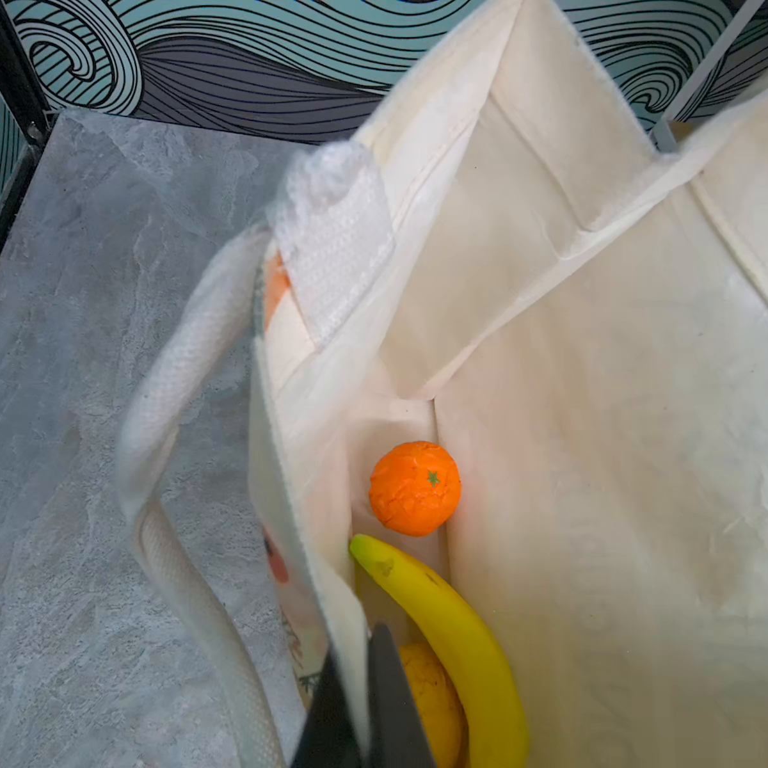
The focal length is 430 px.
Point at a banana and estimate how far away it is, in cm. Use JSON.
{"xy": [431, 612], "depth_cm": 28.1}
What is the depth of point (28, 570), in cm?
30.4
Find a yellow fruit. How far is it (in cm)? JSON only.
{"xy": [436, 697], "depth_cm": 26.9}
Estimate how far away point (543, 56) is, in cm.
12.4
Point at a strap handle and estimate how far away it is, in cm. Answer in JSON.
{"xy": [214, 324], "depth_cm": 8.9}
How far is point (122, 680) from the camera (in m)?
0.288
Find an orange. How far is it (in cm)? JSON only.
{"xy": [414, 481], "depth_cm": 31.6}
